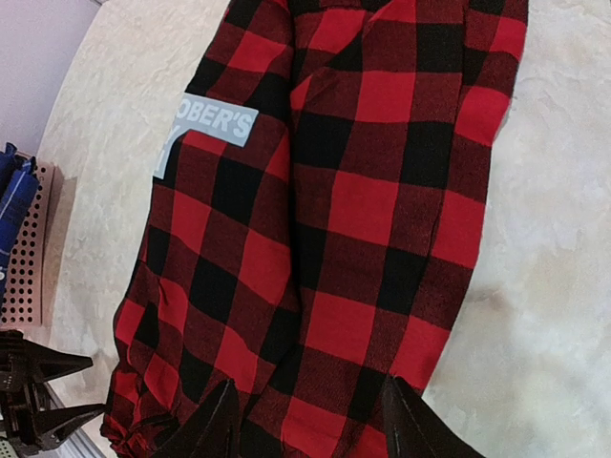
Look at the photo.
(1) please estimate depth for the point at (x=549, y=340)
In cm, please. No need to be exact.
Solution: 15 cm
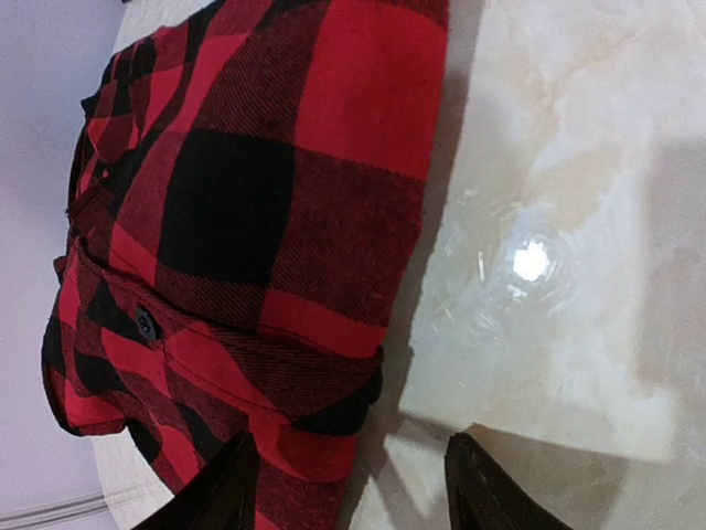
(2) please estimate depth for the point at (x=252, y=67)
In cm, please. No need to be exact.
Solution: 9 cm
